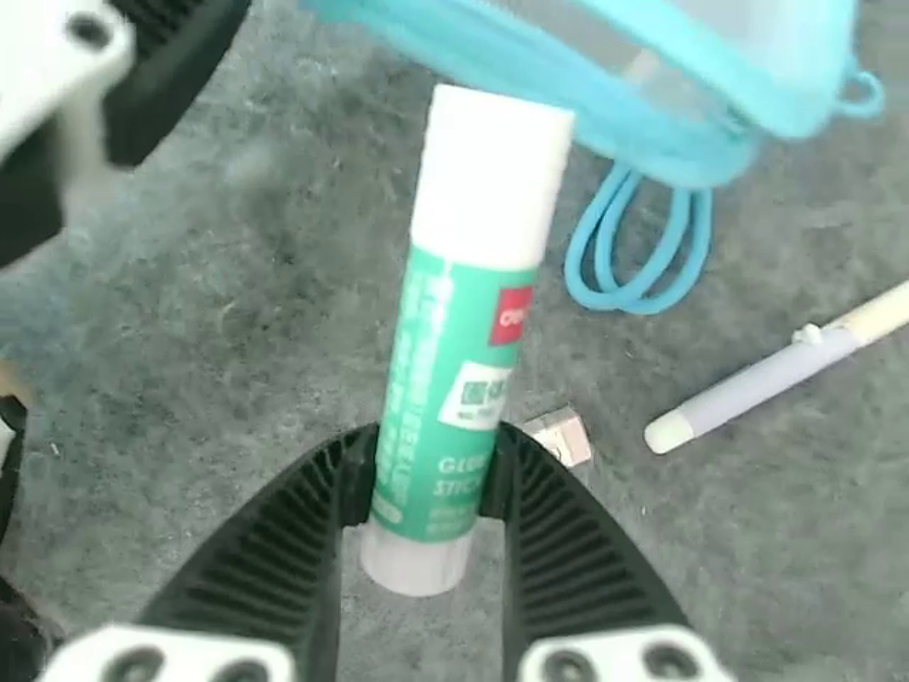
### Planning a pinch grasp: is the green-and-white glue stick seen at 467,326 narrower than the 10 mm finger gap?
No

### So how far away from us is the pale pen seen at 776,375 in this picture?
Along the camera's viewing axis, the pale pen seen at 776,375 is 22.3 cm out.

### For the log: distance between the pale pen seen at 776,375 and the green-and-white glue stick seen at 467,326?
From the pale pen seen at 776,375 to the green-and-white glue stick seen at 467,326 it is 15.9 cm.

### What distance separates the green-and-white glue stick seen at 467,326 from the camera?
From the viewpoint of this photo, the green-and-white glue stick seen at 467,326 is 10.6 cm away.

